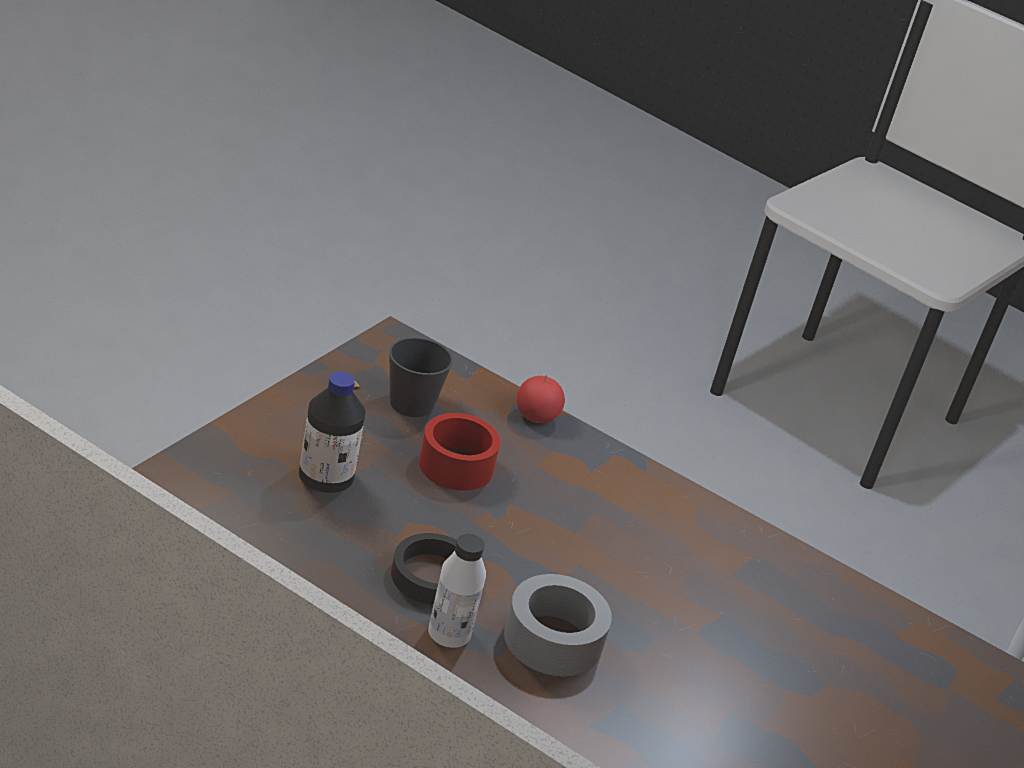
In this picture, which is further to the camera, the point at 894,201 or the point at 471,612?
the point at 894,201

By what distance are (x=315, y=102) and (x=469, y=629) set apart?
2.672m

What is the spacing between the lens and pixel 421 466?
2016mm

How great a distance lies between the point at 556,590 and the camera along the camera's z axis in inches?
71.69

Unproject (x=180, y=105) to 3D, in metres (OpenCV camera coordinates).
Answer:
(-0.831, -0.698, 4.038)

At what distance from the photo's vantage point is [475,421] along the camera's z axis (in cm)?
204.3

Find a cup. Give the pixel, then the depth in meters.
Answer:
(417, 375), 2.054 meters

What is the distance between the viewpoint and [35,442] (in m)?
1.581

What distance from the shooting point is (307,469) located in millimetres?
1938

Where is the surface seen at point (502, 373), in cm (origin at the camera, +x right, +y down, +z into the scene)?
(-2.0, -2.2, 333.7)

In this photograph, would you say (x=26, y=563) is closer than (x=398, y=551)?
Yes

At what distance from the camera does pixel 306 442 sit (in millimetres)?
1925

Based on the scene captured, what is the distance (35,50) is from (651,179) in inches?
63.82

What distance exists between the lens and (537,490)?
203.0 centimetres

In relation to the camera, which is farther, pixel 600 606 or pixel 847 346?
pixel 847 346

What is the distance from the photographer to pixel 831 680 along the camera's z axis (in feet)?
6.060

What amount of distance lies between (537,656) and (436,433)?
38.5 centimetres

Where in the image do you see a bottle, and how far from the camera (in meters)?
[458,593], 1.726 meters

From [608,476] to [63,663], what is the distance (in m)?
0.729
